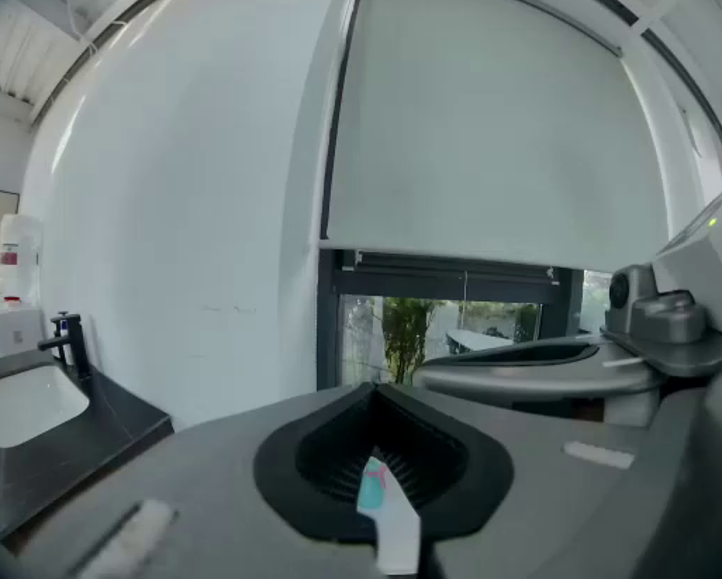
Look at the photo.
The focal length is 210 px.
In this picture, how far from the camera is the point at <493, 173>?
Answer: About 430 mm from the camera.
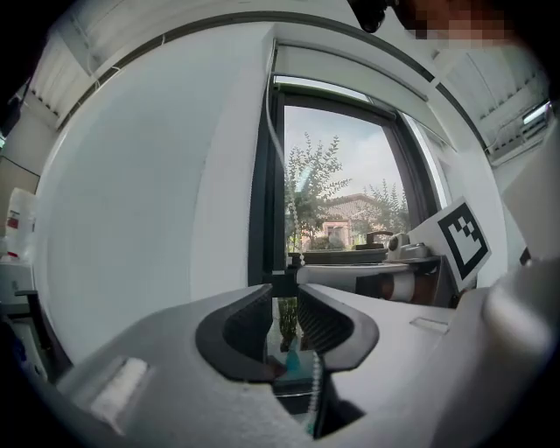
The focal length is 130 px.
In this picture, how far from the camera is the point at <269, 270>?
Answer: About 333 mm from the camera.
